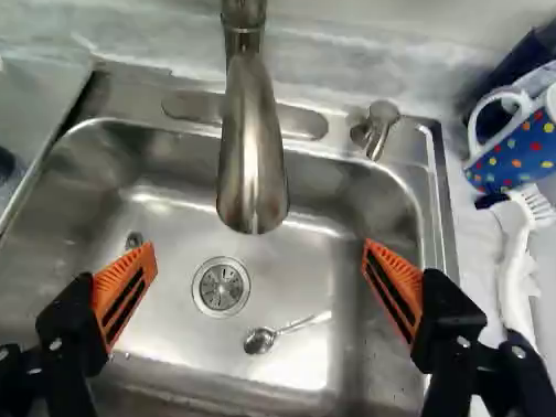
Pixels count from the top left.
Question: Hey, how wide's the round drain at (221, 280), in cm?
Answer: Probably around 11.0 cm.

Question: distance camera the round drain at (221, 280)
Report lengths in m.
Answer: 0.522 m, roughly.

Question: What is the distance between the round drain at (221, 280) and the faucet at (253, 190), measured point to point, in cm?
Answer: About 40.8 cm apart.

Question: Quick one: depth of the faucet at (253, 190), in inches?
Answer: The faucet at (253, 190) sits about 6.5 in away.

